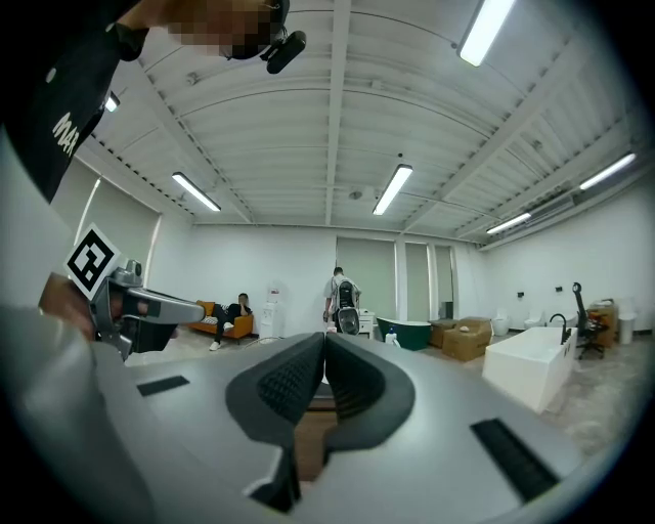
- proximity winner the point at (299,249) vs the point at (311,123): point at (311,123)
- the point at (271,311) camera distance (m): 2.81
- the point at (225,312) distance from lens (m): 2.84
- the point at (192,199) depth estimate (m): 2.65
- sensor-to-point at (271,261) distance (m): 3.46
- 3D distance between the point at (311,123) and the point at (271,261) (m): 2.84
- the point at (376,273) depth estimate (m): 3.62
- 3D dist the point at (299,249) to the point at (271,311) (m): 1.52
